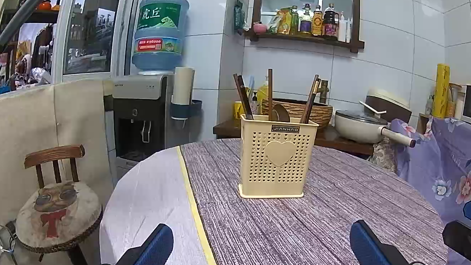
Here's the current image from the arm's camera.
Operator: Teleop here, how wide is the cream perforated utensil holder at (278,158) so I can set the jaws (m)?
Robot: 0.135 m
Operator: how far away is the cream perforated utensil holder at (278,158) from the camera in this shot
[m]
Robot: 0.409 m
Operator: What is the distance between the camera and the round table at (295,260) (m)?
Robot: 0.275 m
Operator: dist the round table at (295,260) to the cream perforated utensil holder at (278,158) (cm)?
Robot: 19.5 cm
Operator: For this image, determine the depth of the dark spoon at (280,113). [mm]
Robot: 430 mm
